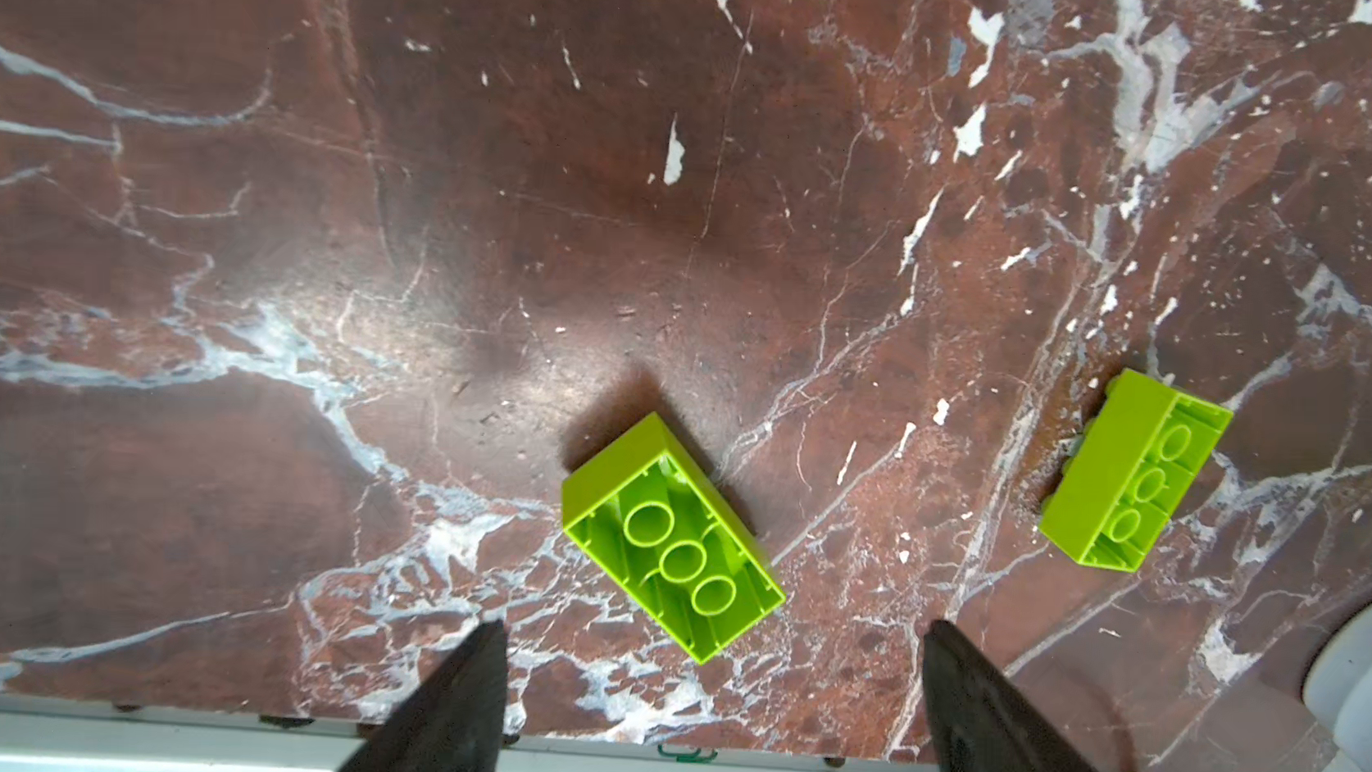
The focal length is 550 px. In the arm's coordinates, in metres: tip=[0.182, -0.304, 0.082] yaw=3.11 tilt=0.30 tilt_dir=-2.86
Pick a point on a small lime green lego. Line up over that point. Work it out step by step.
Small lime green lego: pixel (645, 514)
Spot straight below the gripper: (648, 474)
Gap right in the image: about -0.002 m
Gap up in the image: about -0.013 m
Image right, in the arm's axes = (cos(yaw), sin(yaw)) = (cos(3.11), sin(3.11)) = (-1.000, 0.032)
Image up, in the arm's axes = (-sin(yaw), cos(yaw)) = (-0.032, -1.000)
Move = gap right * image right + gap up * image up = -0.002 * (-1.000, 0.032) + (-0.013) * (-0.032, -1.000) = (0.002, 0.013) m
Target = tip + move = (0.182, -0.304) + (0.002, 0.013) = (0.184, -0.291) m
Length of the move = sqrt(0.002^2 + 0.013^2) = 0.013 m
Lined up to begin with (within 0.02 m)? 0.013 < 0.02, so yes
